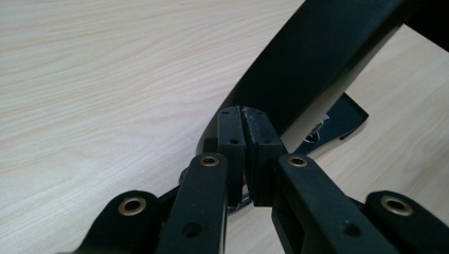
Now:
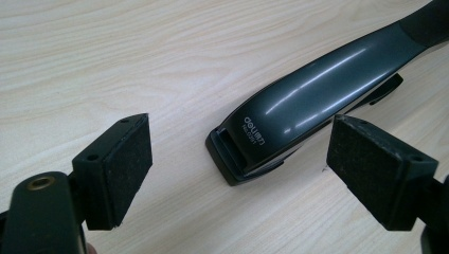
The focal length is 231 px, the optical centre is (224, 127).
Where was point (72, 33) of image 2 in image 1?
[53, 88]
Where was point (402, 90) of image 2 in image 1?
[366, 121]
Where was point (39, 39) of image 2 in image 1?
[21, 95]
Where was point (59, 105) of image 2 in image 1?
[35, 156]
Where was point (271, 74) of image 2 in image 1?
hidden
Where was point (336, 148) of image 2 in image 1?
on the gripper
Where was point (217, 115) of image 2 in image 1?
[190, 157]
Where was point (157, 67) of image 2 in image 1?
[132, 114]
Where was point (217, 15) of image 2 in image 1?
[190, 64]
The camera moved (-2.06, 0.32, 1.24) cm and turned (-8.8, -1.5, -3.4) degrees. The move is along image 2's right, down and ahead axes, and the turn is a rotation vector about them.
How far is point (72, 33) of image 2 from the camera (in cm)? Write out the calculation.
Same point in image 1: (53, 88)
Lens distortion: small
With the camera's turn undone = (53, 88) rotated by (8.8, 1.5, 3.4) degrees = (59, 41)
Disparity in x = 59 - 72 = -13 px
Pixels from centre = 59 - 224 = -165 px
Depth = (focal length · move right - pixels from centre · move ahead) / disparity = (231 · (-2.06) - (-165) · 1.24) / (-13) = (-475.86 - (-204.6)) / (-13) = -271.26 / (-13) = 20.9 cm
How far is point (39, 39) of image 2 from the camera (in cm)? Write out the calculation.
Same point in image 1: (21, 95)
Lens distortion: small
With the camera's turn undone = (21, 95) rotated by (8.8, 1.5, 3.4) degrees = (27, 47)
Disparity in x = 27 - 39 = -12 px
Pixels from centre = 27 - 224 = -197 px
Depth = (focal length · move right - pixels from centre · move ahead) / disparity = (231 · (-2.06) - (-197) · 1.24) / (-12) = (-475.86 - (-244.28)) / (-12) = -231.58 / (-12) = 19.3 cm
